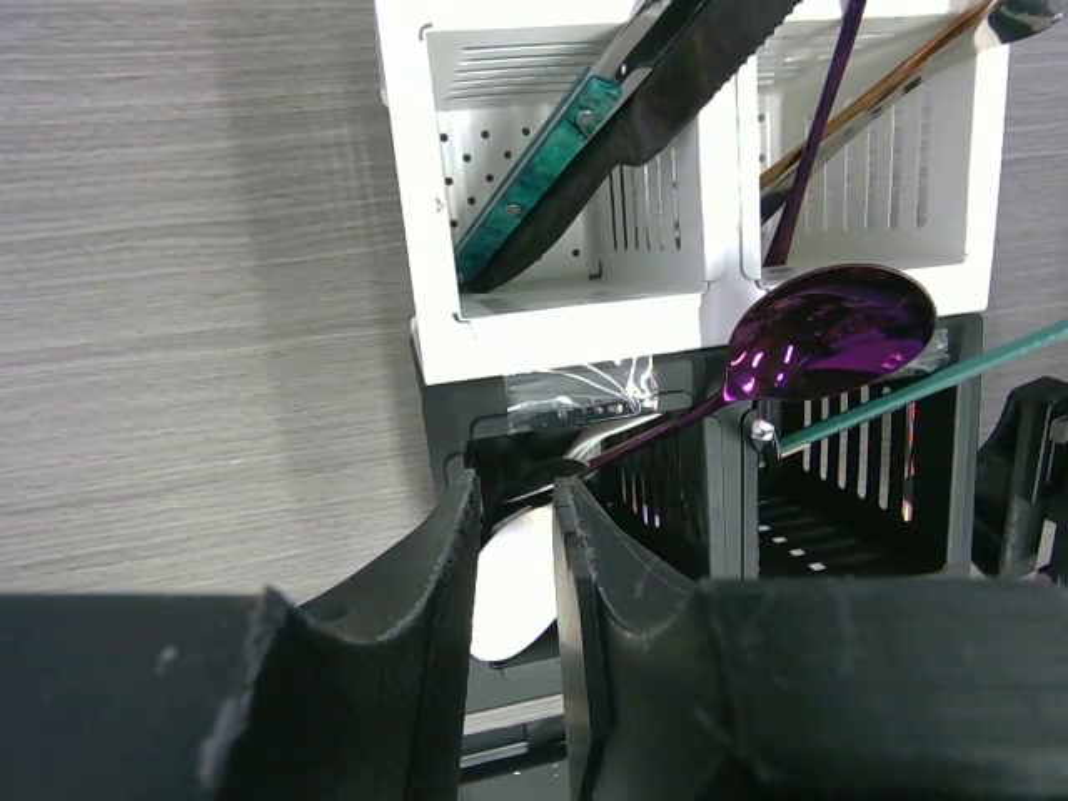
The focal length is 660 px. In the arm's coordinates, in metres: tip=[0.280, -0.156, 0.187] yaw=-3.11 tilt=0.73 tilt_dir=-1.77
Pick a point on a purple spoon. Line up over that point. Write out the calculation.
Purple spoon: at (843, 326)
Going straight down, the gripper lands at: (492, 443)
Offset right in the picture ~ 0.083 m
Offset up in the picture ~ 0.034 m
Picture right, in the arm's axes = (cos(yaw), sin(yaw)) = (cos(-3.11), sin(-3.11)) = (-1.000, -0.032)
Picture up, in the arm's axes = (-sin(yaw), cos(yaw)) = (0.032, -1.000)
Move = offset right * picture right + offset up * picture up = 0.083 * (-1.000, -0.032) + 0.034 * (0.032, -1.000) = (-0.082, -0.037) m
New position = tip + move = (0.280, -0.156) + (-0.082, -0.037) = (0.198, -0.193) m
Length of the move = sqrt((-0.082)**2 + (-0.037)**2) = 0.090 m
Lined up to begin with (within 0.02 m)? 0.090 >= 0.02, so no
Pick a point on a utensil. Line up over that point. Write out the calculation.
Utensil: at (680, 49)
Going straight down, the gripper lands at: (492, 443)
Offset right in the picture ~ 0.051 m
Offset up in the picture ~ 0.108 m
Picture right, in the arm's axes = (cos(yaw), sin(yaw)) = (cos(-3.11), sin(-3.11)) = (-1.000, -0.032)
Picture up, in the arm's axes = (-sin(yaw), cos(yaw)) = (0.032, -1.000)
Move = offset right * picture right + offset up * picture up = 0.051 * (-1.000, -0.032) + 0.108 * (0.032, -1.000) = (-0.048, -0.110) m
New position = tip + move = (0.280, -0.156) + (-0.048, -0.110) = (0.232, -0.266) m
Length of the move = sqrt((-0.048)**2 + (-0.110)**2) = 0.120 m
Lined up to begin with (within 0.02 m)? 0.120 >= 0.02, so no
